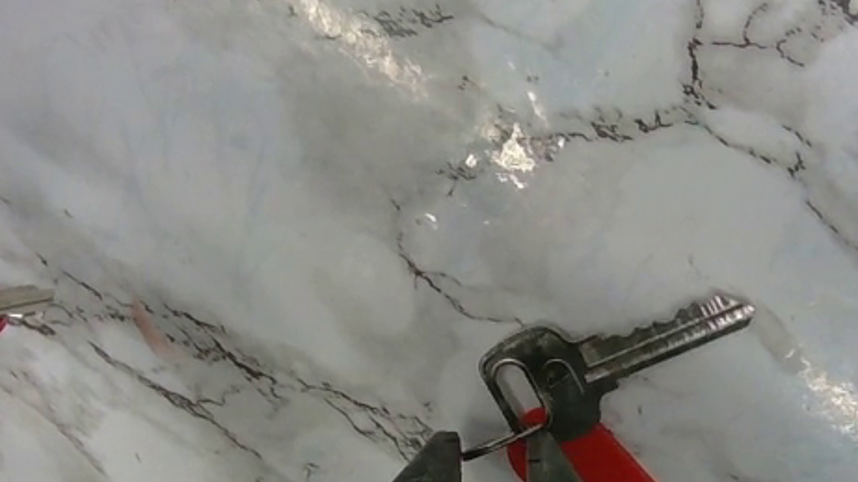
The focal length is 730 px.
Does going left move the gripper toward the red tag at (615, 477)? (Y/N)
N.
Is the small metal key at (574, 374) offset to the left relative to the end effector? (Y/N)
N.
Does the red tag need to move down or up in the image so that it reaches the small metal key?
Up.
